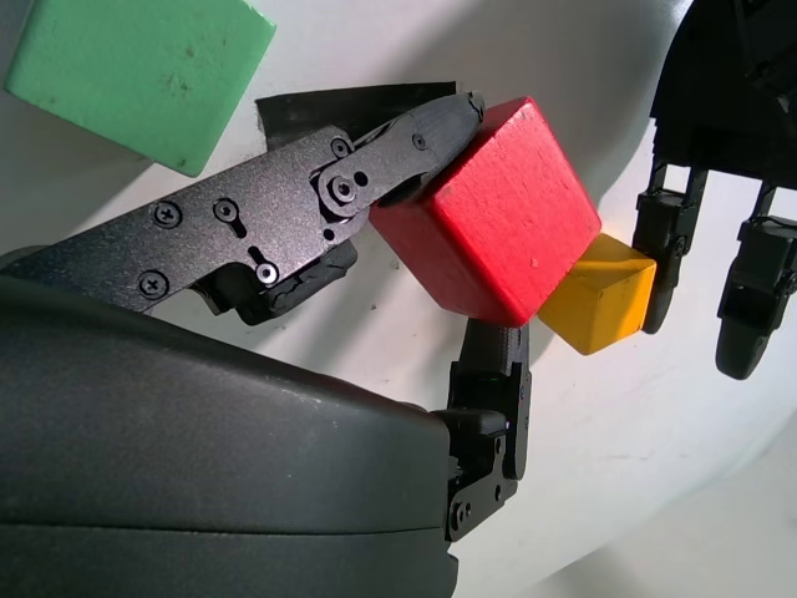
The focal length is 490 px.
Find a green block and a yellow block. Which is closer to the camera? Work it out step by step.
Green block: at (147, 74), depth ≈ 12.2 cm
Yellow block: at (595, 308), depth ≈ 26.4 cm
Compare the depths: 12.2 < 26.4
Answer: green block
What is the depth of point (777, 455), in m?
0.71
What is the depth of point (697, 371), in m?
0.48
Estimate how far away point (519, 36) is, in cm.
21.4
